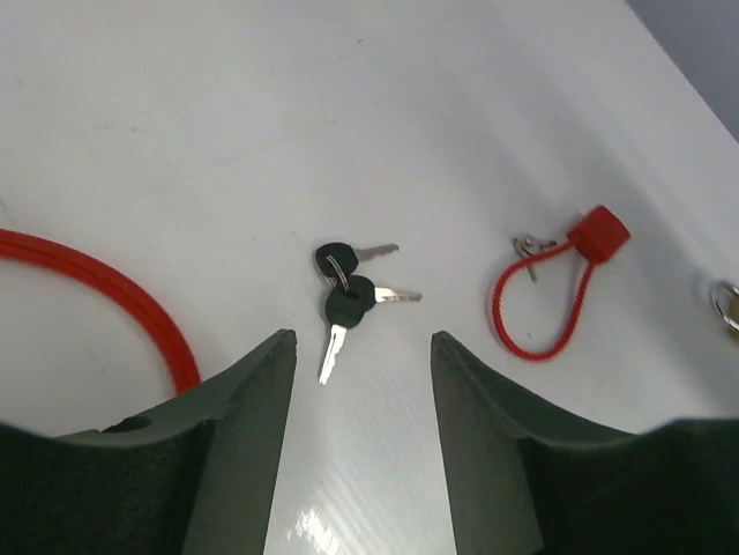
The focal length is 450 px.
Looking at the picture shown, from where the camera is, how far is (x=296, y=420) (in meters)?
0.227

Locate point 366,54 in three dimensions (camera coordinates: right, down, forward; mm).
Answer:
(-4, -165, 322)

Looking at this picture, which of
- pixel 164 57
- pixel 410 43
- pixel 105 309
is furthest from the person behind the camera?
pixel 410 43

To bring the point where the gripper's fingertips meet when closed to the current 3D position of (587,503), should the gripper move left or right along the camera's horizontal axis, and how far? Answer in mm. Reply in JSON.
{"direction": "right", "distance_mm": 29}

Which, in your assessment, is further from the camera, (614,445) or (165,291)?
(165,291)

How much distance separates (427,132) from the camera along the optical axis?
0.317 metres

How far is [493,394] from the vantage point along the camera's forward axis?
0.092 metres

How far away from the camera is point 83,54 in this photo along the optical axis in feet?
0.826

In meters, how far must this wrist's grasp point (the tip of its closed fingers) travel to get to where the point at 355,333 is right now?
0.103

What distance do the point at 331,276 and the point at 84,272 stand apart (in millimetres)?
121

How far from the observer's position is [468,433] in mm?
98

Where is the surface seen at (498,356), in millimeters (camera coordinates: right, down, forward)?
(78, 45, 277)

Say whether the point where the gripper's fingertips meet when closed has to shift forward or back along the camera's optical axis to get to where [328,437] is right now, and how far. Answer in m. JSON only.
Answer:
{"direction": "forward", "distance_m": 0.080}

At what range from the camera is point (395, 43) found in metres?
0.335

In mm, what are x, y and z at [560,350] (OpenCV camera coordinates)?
(123, 43, 291)

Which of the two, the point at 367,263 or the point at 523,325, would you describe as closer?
the point at 367,263

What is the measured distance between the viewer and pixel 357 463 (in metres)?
0.230

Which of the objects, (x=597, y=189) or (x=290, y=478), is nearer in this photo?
(x=290, y=478)

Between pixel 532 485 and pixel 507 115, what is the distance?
34.1 cm

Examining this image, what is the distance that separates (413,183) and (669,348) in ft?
0.736

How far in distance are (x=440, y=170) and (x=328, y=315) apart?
13.7cm

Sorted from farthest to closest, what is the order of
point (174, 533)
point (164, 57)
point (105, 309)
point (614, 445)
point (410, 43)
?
point (410, 43) > point (164, 57) > point (105, 309) > point (174, 533) > point (614, 445)

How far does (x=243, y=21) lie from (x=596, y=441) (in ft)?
1.073

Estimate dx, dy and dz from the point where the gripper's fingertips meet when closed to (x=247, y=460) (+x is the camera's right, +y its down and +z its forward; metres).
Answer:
(-0.023, 0.019, -0.054)

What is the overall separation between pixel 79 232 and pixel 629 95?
0.456 meters

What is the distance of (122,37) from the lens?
0.864ft

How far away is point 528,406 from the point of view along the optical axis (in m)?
0.085
